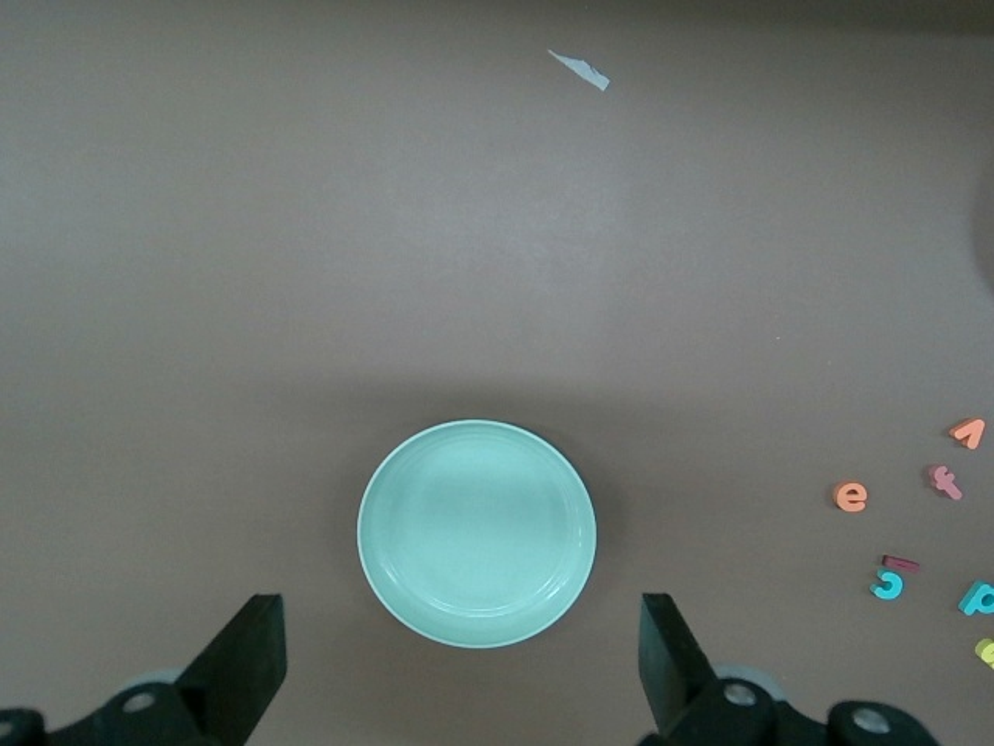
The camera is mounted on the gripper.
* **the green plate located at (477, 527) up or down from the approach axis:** down
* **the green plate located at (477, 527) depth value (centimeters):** 51.8
